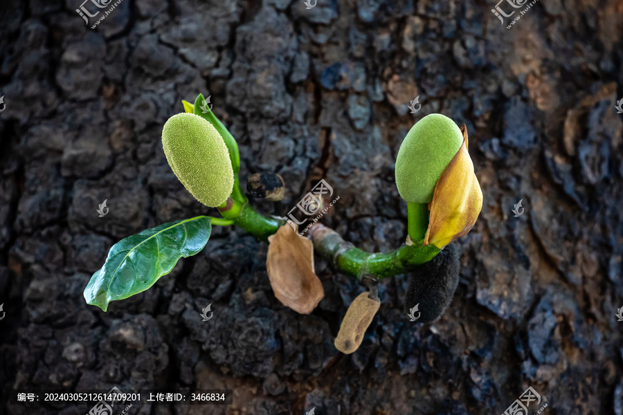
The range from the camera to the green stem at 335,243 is two hundred fifty-five millimetres.
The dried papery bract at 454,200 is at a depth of one hundred ninety-seven millimetres.
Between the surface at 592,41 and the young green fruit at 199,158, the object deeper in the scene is the surface at 592,41.
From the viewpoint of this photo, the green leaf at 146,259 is two hundred twenty-two millimetres away.
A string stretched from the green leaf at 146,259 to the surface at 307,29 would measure one hundred sixty-one millimetres.
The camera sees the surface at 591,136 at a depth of three hundred three millimetres.
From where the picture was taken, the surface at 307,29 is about three hundred seven millimetres away.
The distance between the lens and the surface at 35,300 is two hundred eighty-four millimetres.
